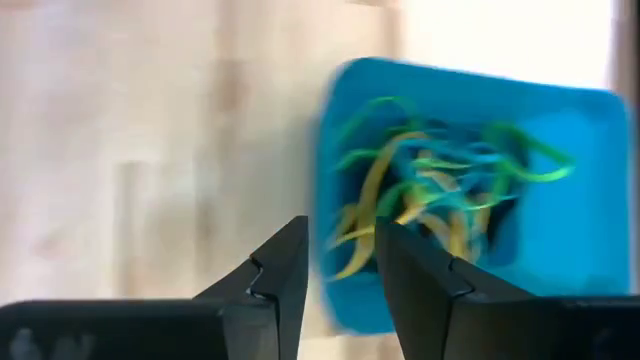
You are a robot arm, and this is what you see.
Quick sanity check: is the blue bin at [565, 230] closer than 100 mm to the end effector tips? no
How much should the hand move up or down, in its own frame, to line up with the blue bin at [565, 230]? down by 54 mm
